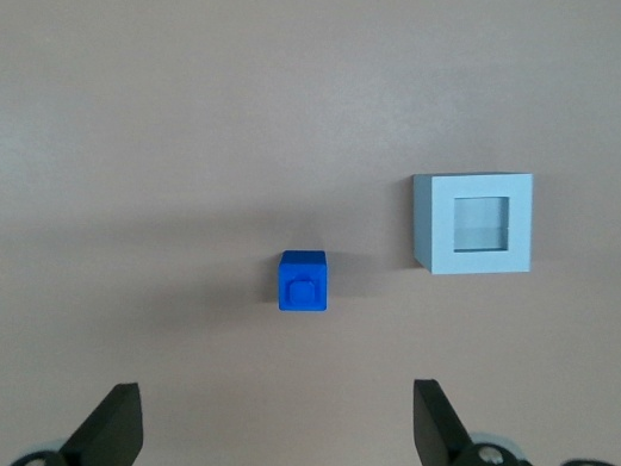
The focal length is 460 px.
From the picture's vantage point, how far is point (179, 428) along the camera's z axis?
20.98 inches

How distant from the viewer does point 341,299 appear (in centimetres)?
50.8

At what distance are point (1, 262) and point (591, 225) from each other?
0.647 meters

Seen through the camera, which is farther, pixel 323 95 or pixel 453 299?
pixel 453 299

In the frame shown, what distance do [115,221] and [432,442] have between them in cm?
45.6

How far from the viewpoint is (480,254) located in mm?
419

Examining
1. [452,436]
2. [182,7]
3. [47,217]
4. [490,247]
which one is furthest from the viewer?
[47,217]

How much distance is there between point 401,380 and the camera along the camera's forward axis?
1.711 feet

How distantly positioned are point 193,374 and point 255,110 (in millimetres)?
302

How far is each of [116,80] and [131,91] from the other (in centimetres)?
1.9

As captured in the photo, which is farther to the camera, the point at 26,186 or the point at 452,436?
the point at 26,186

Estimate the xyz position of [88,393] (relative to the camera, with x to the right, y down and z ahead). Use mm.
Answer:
(-254, 184, 527)

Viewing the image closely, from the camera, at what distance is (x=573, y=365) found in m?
0.517

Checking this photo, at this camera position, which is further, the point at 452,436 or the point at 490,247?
the point at 490,247

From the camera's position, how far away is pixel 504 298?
0.506m

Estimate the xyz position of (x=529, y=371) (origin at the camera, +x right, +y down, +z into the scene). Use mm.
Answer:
(247, 156, 519)

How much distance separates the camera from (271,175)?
1.603 ft

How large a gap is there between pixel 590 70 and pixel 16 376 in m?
0.713

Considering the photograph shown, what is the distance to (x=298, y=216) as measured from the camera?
49.5 centimetres

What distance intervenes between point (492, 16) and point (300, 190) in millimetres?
267

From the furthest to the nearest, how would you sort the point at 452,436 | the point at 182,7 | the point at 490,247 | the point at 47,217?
1. the point at 47,217
2. the point at 182,7
3. the point at 490,247
4. the point at 452,436

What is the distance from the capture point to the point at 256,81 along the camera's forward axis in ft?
1.555

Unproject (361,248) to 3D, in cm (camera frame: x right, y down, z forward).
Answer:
(5.5, 1.7, 49.9)
